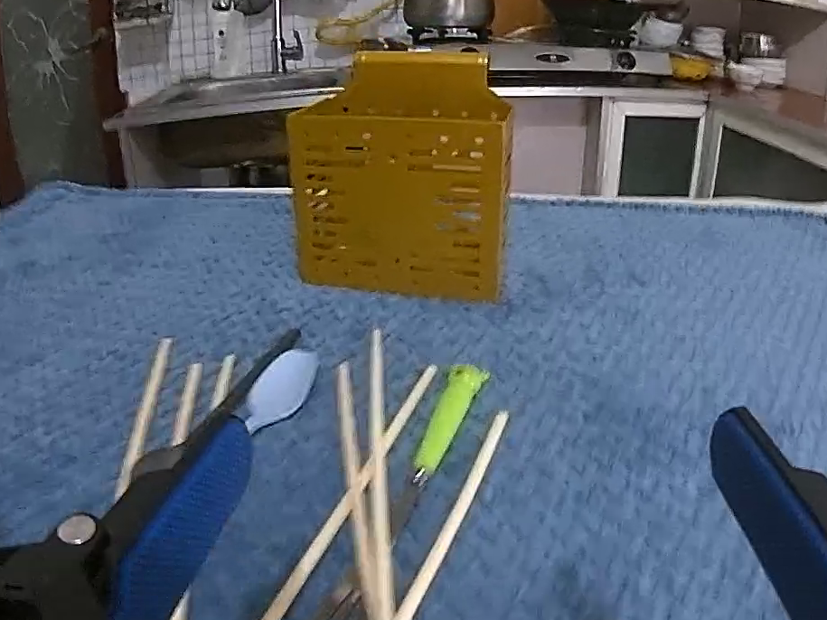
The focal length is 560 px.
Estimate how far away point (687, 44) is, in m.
1.584
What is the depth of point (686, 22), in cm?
182.6
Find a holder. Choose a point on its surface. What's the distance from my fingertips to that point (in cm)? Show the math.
Where the fingertips would meet: at (482, 402), depth ≈ 12.9 cm
Holder: at (399, 208), depth ≈ 37.3 cm
Forward = object depth − fingertip depth = 37.3 − 12.9 = 24.4 cm
Right of the fingertips ≈ -5.4 cm
Down from the fingertips ≈ -6.4 cm
Distance = √(forward² + right² + down²) = √(24.4² + (-5.4)² + (-6.4)²) = 25.8 cm
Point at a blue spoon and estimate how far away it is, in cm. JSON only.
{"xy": [286, 382], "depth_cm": 29.4}
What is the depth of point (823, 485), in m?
0.074
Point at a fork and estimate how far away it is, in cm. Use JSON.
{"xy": [446, 421], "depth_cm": 27.2}
